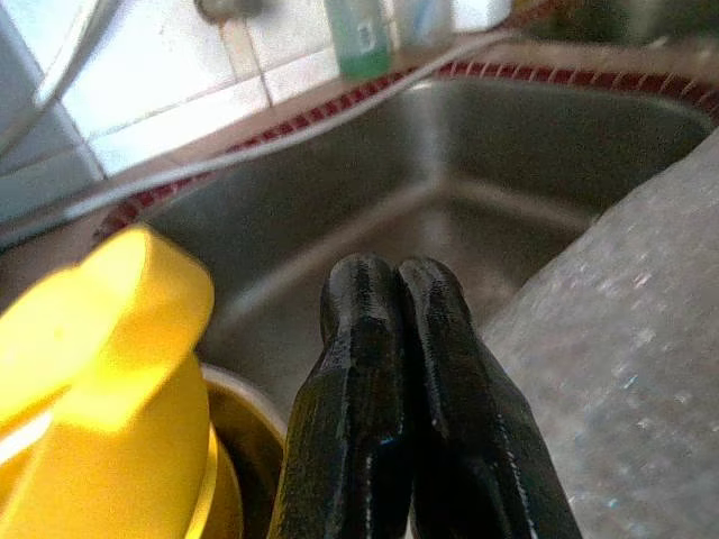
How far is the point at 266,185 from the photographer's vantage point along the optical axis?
1.451 feet

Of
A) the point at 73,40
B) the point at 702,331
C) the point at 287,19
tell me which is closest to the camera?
the point at 702,331

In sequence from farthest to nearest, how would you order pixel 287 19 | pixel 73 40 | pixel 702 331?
1. pixel 287 19
2. pixel 73 40
3. pixel 702 331

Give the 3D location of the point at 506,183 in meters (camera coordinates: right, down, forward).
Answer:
(0.166, -0.099, 0.525)

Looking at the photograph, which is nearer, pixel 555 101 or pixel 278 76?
pixel 555 101

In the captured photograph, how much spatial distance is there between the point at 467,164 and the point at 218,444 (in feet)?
1.526

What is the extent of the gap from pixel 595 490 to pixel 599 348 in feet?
0.144

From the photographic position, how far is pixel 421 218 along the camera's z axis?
551 mm

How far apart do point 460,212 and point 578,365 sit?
425mm

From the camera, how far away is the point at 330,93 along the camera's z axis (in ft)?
1.683

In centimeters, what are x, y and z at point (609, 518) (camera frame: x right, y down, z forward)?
(5.7, 5.8, 10.5)

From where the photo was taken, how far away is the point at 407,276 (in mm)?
94

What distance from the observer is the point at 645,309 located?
0.148 metres

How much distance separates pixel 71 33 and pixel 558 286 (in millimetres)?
427

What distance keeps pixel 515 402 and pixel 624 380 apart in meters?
0.086

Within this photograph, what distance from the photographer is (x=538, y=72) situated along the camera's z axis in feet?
1.452

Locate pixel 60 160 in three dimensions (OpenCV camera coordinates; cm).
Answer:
(-27.0, -9.8, 40.3)

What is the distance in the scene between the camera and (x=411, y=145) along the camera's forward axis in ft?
1.760

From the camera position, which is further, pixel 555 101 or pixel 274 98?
pixel 274 98

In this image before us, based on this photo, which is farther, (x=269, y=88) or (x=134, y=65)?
(x=269, y=88)

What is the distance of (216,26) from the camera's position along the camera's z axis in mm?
447

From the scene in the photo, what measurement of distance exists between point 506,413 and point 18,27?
463 millimetres

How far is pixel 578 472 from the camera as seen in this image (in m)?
0.113
